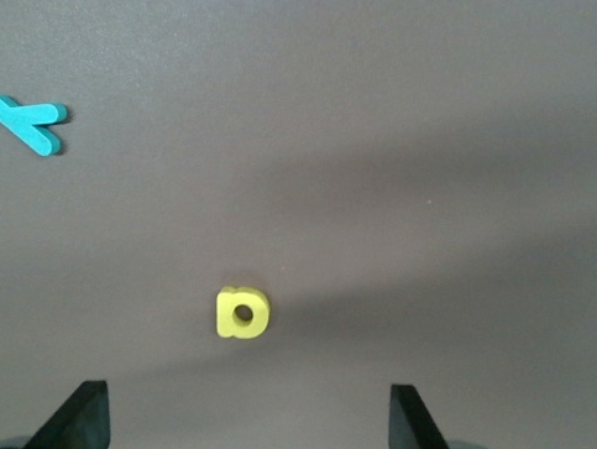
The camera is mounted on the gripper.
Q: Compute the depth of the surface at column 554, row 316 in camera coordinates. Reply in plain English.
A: Seen from the camera, the surface at column 554, row 316 lies at a depth of 23.6 centimetres.
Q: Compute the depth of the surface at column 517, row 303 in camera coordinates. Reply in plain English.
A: Seen from the camera, the surface at column 517, row 303 lies at a depth of 23.5 centimetres.
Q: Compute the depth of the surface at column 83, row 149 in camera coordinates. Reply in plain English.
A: Seen from the camera, the surface at column 83, row 149 lies at a depth of 21.8 centimetres.
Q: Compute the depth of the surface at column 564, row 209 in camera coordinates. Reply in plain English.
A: Seen from the camera, the surface at column 564, row 209 lies at a depth of 22.3 centimetres.
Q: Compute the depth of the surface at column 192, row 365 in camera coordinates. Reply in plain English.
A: Seen from the camera, the surface at column 192, row 365 lies at a depth of 24.6 centimetres.
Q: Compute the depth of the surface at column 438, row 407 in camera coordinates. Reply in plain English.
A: Seen from the camera, the surface at column 438, row 407 lies at a depth of 25.0 centimetres.
